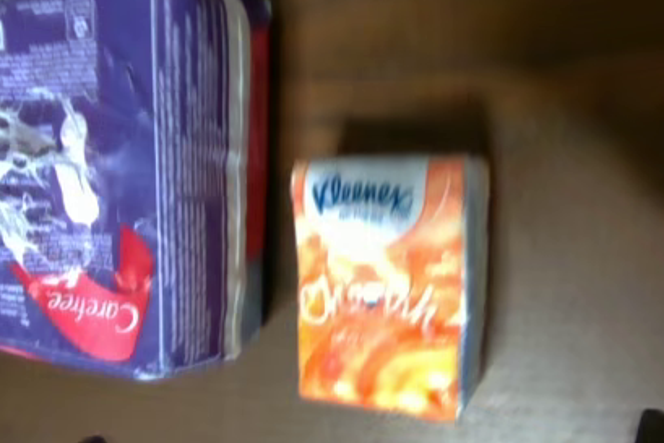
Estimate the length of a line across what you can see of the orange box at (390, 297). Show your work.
True span ~ 7.3 cm
Endpoints: (390, 158), (390, 409)
Apparent span = 409 - 158 = 251 px
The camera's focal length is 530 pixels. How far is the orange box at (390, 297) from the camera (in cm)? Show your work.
Distance from the camera = focal length * true span / apparent span = 530 * 7.3 / 251 = 15.4 cm
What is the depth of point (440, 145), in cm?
16.3
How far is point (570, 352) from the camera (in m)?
0.16
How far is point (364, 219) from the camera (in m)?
0.15
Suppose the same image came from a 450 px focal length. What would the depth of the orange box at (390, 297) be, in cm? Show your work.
Distance from the camera = focal length * true span / apparent span = 450 * 7.3 / 251 = 13.1 cm
